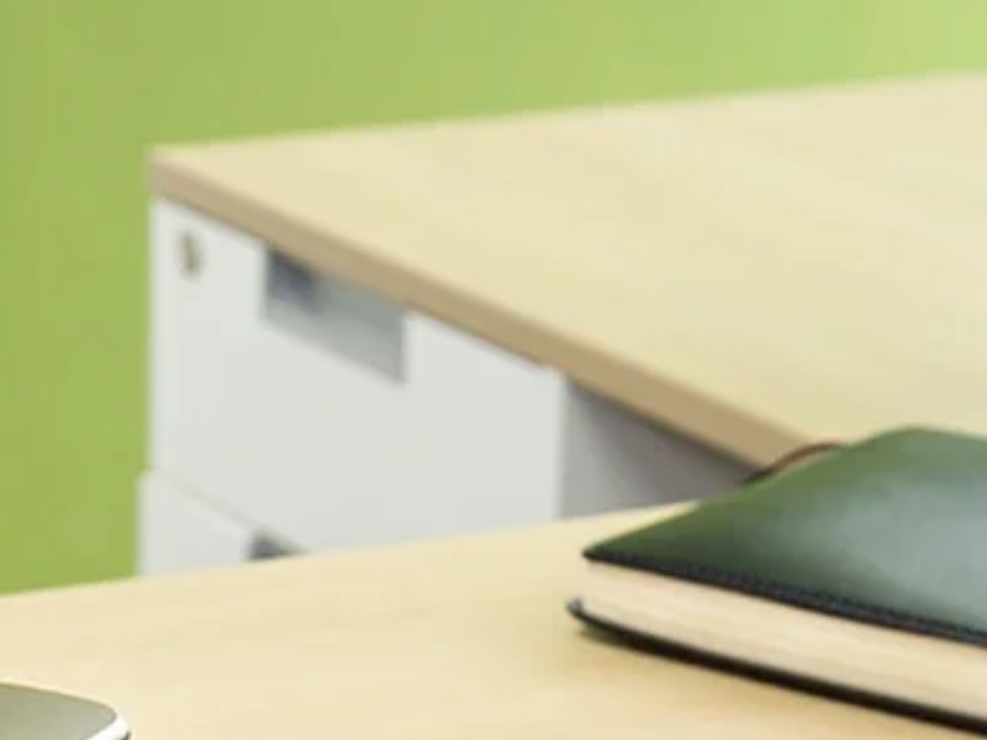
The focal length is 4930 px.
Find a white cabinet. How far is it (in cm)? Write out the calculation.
Position in the image: (362, 417)
Opposite edges: (155, 377), (725, 488)
Apparent size = sqrt((725 - 155)^2 + (488 - 377)^2) = 581 px
Actual size: about 28.4 cm
Depth = focal length * actual size / apparent size = 4930 * 28.4 / 581 = 241.0 cm
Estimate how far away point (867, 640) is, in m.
1.420
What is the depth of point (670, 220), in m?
2.194
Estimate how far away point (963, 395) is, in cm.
183.5
